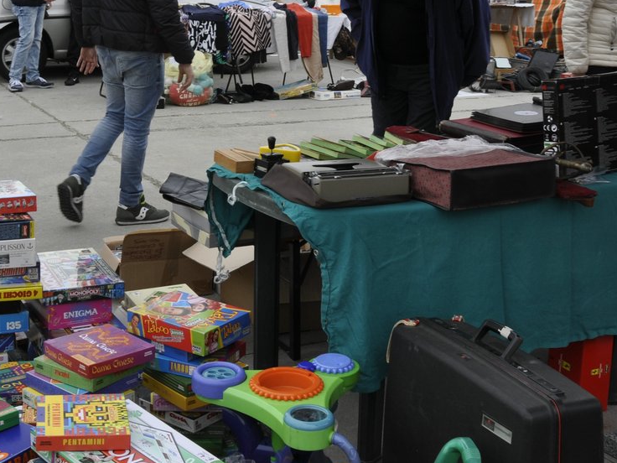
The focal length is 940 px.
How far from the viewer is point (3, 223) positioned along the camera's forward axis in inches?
140

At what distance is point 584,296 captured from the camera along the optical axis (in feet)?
11.8

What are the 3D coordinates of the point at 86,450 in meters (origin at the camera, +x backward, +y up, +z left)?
(-2.61, -0.60, 0.61)

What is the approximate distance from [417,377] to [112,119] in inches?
132

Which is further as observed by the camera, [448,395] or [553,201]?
[553,201]

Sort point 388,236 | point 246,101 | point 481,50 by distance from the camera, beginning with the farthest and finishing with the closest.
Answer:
point 246,101 → point 481,50 → point 388,236

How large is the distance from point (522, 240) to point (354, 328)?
718 millimetres

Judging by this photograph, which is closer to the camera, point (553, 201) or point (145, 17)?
point (553, 201)

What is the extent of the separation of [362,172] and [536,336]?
0.92m

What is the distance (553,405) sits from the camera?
254 cm

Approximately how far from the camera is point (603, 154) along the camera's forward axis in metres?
3.70

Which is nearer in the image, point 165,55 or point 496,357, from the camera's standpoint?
point 496,357

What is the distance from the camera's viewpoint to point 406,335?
299 centimetres

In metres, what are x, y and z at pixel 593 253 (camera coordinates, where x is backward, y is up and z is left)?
(-3.60, -0.08, -1.06)

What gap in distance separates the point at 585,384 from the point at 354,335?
3.72 feet

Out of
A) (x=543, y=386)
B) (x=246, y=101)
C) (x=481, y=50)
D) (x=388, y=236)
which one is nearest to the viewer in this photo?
(x=543, y=386)

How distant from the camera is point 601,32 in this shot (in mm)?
5460

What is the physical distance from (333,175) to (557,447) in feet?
3.53

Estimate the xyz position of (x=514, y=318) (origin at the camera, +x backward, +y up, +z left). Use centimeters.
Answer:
(-344, -30, -73)

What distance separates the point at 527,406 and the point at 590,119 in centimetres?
151

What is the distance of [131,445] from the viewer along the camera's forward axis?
8.66ft

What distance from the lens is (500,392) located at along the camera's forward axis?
261 centimetres

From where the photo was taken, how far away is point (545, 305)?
3495 millimetres
